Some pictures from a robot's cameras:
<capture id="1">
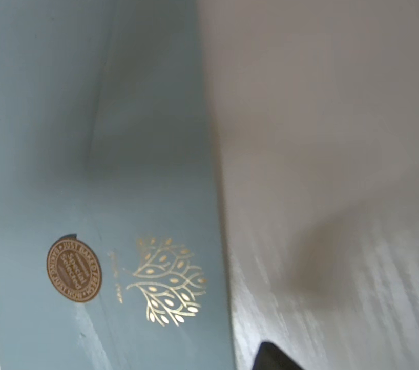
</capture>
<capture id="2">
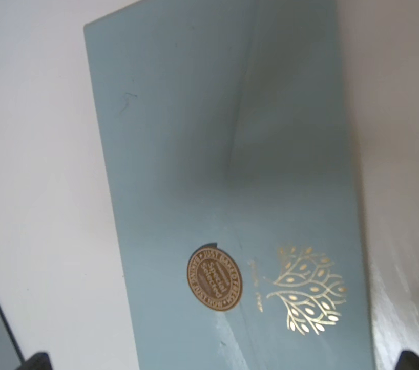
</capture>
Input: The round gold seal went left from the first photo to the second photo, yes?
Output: No.
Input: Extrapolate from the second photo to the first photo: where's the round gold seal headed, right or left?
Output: Left.
